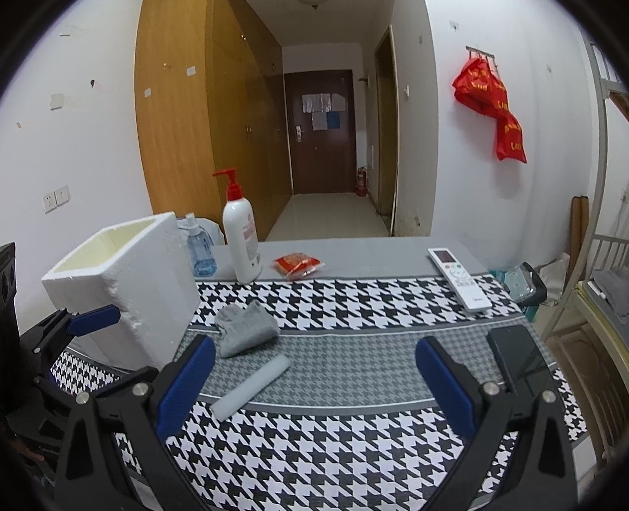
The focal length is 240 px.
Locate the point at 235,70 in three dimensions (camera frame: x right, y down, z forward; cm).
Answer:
(-60.7, -144.6, 140.3)

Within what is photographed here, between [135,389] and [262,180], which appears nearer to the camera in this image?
[135,389]

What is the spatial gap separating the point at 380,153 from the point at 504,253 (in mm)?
1765

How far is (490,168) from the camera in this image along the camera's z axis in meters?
1.059

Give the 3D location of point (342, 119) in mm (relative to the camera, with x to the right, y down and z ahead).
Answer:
(417, -2095, 3289)

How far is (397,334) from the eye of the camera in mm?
294

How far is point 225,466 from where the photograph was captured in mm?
150

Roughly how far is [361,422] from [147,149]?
1.812 m

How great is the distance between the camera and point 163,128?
3.868 feet

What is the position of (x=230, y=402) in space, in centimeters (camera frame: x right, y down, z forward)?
(-8.9, 15.3, 21.0)

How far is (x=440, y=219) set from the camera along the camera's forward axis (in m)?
1.253

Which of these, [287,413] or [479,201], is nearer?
[287,413]

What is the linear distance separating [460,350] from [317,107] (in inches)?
150.40

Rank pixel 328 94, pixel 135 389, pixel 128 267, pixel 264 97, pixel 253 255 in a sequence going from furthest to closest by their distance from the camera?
pixel 328 94
pixel 264 97
pixel 253 255
pixel 128 267
pixel 135 389

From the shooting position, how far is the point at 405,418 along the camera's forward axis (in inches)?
7.47

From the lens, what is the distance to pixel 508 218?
1.175 m

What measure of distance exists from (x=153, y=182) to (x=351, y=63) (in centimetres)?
328.7

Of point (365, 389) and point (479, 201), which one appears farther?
point (479, 201)

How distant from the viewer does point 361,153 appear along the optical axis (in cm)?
353.1

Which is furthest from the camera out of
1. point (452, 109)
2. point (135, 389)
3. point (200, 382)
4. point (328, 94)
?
point (328, 94)

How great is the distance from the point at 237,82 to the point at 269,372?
6.637 feet

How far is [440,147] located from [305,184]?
9.669 feet

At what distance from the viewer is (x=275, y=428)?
7.57 inches
